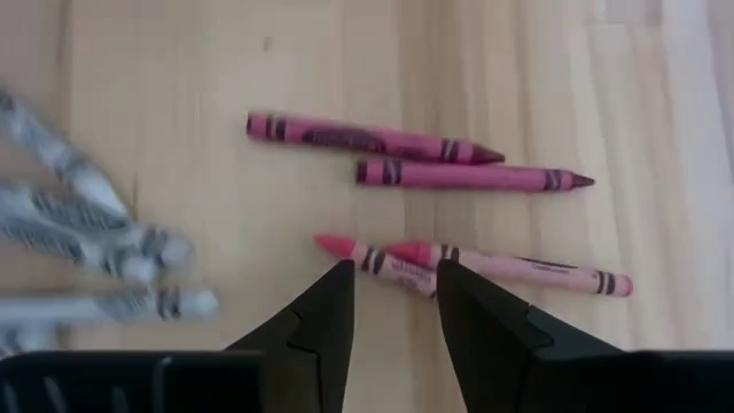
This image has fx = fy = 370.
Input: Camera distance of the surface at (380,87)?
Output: It's about 13.7 centimeters away.
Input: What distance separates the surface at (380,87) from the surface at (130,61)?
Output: About 8.7 centimeters apart.
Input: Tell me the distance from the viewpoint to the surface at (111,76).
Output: It's roughly 12.4 centimeters from the lens.
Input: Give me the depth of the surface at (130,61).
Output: Roughly 12.6 centimeters from the viewpoint.
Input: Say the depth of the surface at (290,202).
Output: Somewhere near 12.7 centimeters.
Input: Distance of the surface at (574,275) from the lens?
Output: About 13.6 centimeters.
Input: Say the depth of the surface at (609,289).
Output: Depth: 13.6 centimeters.
